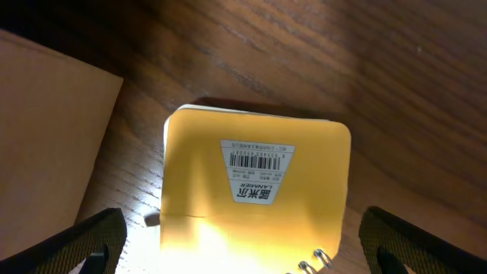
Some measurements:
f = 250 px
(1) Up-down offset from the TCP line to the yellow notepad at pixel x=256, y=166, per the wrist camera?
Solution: 1.6 cm up.
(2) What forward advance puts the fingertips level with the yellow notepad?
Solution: Close to 1.8 cm.
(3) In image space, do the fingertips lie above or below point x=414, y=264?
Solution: The fingertips appear above point x=414, y=264 in the picture.
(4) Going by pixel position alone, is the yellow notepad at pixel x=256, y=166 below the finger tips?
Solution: No.
